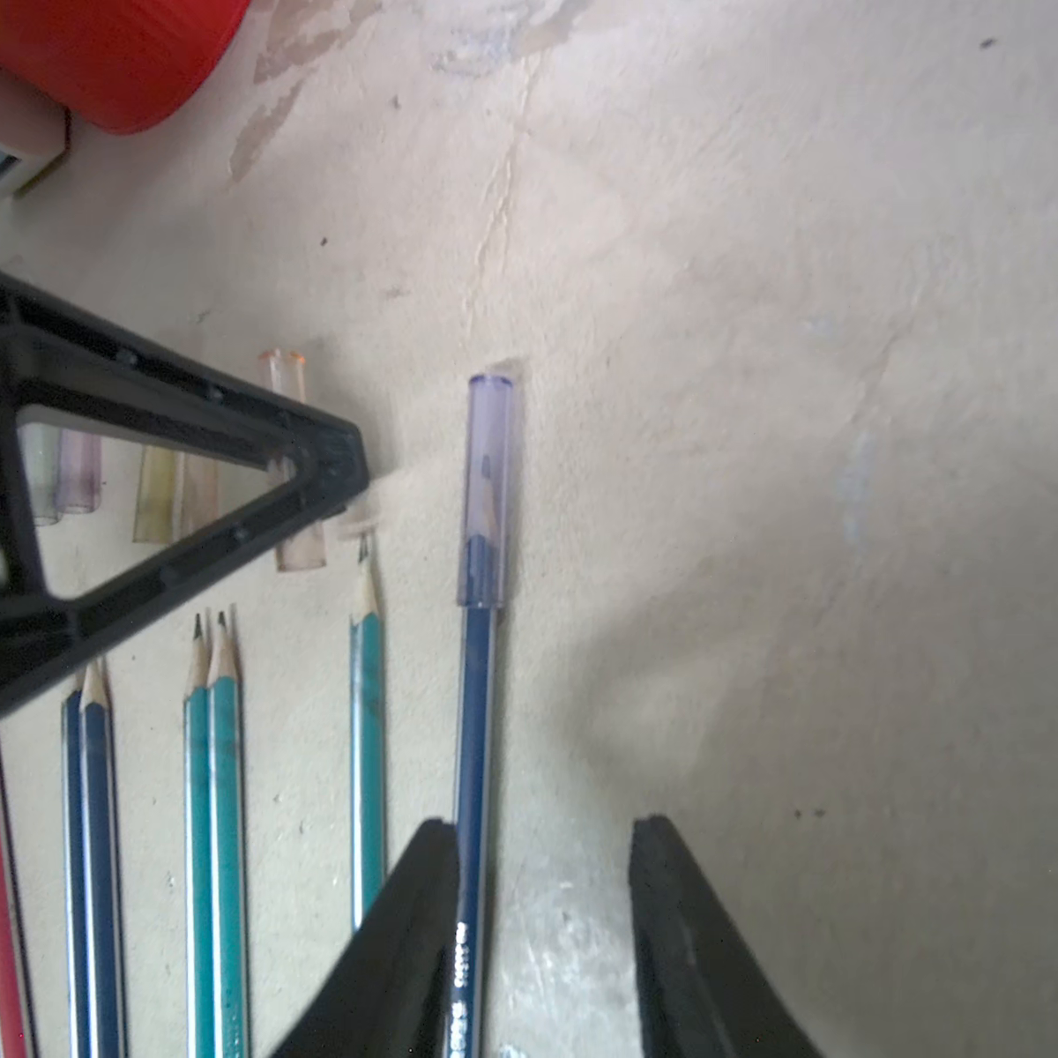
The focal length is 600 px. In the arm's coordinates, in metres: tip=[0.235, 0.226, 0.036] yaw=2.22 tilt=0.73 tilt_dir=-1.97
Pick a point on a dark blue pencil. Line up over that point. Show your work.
Dark blue pencil: at (477, 732)
Spot straight below the gripper: (602, 817)
Error right in the image ≈ -0.026 m
Error up in the image ≈ 0.014 m
Image right, in the arm's axes = (cos(yaw), sin(yaw)) = (cos(2.22), sin(2.22)) = (-0.605, 0.797)
Image up, in the arm's axes = (-sin(yaw), cos(yaw)) = (-0.797, -0.605)
Move = error right × image right + error up × image up = -0.026 × (-0.605, 0.797) + 0.014 × (-0.797, -0.605) = (0.005, -0.029) m
New position = tip + move = (0.235, 0.226) + (0.005, -0.029) = (0.240, 0.197) m
Distance to move = √(0.005² + (-0.029)²) = 0.029 m
Already lined up (within 0.02 m)? 0.029 ≥ 0.02, so no
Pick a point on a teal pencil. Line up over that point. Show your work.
Teal pencil: at (368, 696)
Spot straight below the gripper: (602, 817)
Error right in the image ≈ -0.055 m
Error up in the image ≈ 0.020 m
Image right, in the arm's axes = (cos(yaw), sin(yaw)) = (cos(2.22), sin(2.22)) = (-0.605, 0.797)
Image up, in the arm's axes = (-sin(yaw), cos(yaw)) = (-0.797, -0.605)
Move = error right × image right + error up × image up = -0.055 × (-0.605, 0.797) + 0.020 × (-0.797, -0.605) = (0.017, -0.056) m
New position = tip + move = (0.235, 0.226) + (0.017, -0.056) = (0.252, 0.170) m
Distance to move = √(0.017² + (-0.056)²) = 0.059 m
Already lined up (within 0.02 m)? 0.059 ≥ 0.02, so no
